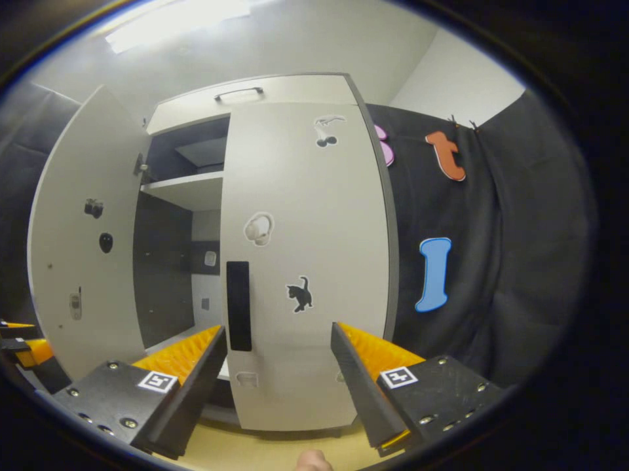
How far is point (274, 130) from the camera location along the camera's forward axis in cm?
33.7

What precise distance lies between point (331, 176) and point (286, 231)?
0.128 metres

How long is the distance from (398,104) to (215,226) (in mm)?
1922

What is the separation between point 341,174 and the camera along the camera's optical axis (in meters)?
0.338

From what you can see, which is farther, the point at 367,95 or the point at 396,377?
the point at 367,95

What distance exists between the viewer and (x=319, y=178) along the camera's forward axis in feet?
1.090

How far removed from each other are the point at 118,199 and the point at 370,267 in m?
0.482

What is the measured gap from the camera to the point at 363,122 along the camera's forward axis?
0.357 meters

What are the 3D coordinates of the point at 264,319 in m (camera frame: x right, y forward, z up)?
(-0.074, 0.299, -0.151)

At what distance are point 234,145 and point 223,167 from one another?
1.156 feet

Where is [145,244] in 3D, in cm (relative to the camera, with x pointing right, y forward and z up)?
(-38.7, 37.1, -2.3)

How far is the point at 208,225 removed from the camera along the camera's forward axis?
0.626 metres

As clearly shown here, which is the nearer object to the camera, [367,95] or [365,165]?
[365,165]

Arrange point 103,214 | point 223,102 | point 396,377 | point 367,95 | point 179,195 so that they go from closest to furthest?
point 396,377 → point 103,214 → point 223,102 → point 179,195 → point 367,95

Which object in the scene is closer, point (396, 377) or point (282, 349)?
point (396, 377)

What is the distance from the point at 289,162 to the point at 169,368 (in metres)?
0.344

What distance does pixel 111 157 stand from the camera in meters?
0.227

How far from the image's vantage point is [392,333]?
313mm

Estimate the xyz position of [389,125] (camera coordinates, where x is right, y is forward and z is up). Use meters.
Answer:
(0.331, 0.720, 0.507)

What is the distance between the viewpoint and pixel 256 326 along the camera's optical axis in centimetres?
29.6

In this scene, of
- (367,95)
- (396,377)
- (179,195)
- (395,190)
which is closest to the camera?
(396,377)

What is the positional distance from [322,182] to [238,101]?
0.298 meters

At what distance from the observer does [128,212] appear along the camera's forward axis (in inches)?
11.72
